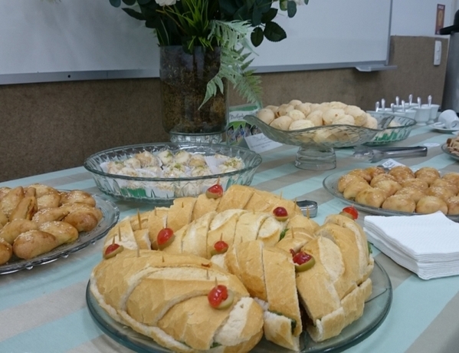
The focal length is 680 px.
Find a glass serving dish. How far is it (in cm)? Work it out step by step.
Pixel: (168, 184)
Edge pixels: (93, 176), (257, 167)
Size in pixels = √((257 - 93)² + (176 - 167)²) = 164 px
Physical size ≈ 27.0 cm
Depth = focal length × physical size / size in pixels = 680 × 27.0 / 164 = 112.0 cm
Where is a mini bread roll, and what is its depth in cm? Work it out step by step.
Pixel: (399, 203)
Edge pixels: (382, 202), (415, 205)
Size in pixels = √((415 - 382)² + (205 - 202)²) = 33 px
Physical size ≈ 5.3 cm
Depth = focal length × physical size / size in pixels = 680 × 5.3 / 33 = 109.2 cm
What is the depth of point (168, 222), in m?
0.941
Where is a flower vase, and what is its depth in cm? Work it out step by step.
Pixel: (191, 95)
Edge pixels: (181, 46), (200, 142)
Size in pixels = √((200 - 181)² + (142 - 46)²) = 98 px
Physical size ≈ 19.4 cm
Depth = focal length × physical size / size in pixels = 680 × 19.4 / 98 = 134.6 cm
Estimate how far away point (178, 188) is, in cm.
111.1
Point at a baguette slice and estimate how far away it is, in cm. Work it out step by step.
Pixel: (347, 255)
Edge pixels: (335, 224), (352, 289)
Size in pixels = √((352 - 335)² + (289 - 224)²) = 67 px
Physical size ≈ 8.4 cm
Depth = focal length × physical size / size in pixels = 680 × 8.4 / 67 = 85.3 cm
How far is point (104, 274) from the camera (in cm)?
83.4
